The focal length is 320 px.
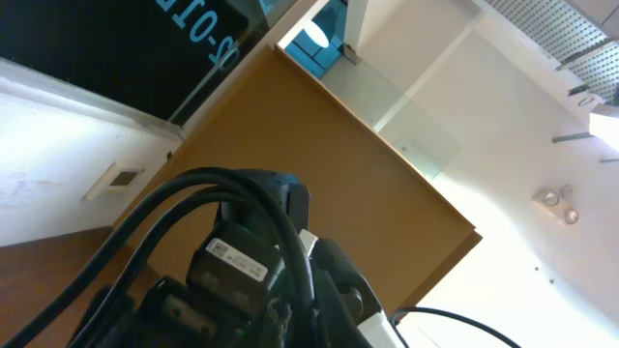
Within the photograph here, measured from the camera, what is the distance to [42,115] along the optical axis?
52.0cm

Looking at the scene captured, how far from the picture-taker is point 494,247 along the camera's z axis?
222.5 cm

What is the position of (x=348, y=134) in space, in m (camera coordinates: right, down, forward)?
(0.117, -0.120, 0.951)

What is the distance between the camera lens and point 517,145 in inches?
83.65

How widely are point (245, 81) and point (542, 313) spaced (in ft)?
8.358

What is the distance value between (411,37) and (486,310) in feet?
6.518

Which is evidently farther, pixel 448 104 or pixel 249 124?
pixel 448 104

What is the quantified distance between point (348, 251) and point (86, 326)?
0.848 metres

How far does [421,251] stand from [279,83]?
670 mm

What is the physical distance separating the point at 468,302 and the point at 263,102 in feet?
7.056

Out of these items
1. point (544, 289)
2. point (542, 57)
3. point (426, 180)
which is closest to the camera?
point (426, 180)

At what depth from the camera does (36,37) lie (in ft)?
1.591

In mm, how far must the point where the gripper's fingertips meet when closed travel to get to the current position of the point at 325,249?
215

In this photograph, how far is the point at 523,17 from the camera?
164.1 centimetres

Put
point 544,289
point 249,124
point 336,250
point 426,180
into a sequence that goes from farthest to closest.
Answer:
point 544,289
point 249,124
point 426,180
point 336,250

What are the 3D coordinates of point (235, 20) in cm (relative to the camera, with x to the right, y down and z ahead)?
(-20.2, -41.7, 84.6)

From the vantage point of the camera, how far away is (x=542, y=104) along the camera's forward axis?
2.090 meters

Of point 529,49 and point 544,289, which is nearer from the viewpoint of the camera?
point 529,49

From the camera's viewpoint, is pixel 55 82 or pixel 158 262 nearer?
pixel 55 82

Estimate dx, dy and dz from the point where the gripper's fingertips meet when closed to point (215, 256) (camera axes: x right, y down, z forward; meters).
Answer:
(-0.047, 0.008, 0.064)

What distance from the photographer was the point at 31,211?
0.667m

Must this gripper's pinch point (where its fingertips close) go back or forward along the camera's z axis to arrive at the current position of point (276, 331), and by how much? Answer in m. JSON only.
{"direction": "back", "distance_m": 0.036}

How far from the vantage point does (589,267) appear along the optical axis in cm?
215.6

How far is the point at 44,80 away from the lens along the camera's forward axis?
0.523 metres

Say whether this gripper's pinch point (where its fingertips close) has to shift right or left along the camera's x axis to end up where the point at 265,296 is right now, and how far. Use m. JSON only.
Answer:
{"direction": "left", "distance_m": 0.021}

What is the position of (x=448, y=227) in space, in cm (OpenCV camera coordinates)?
(40.5, 15.5, 91.7)

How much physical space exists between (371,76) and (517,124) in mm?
1048
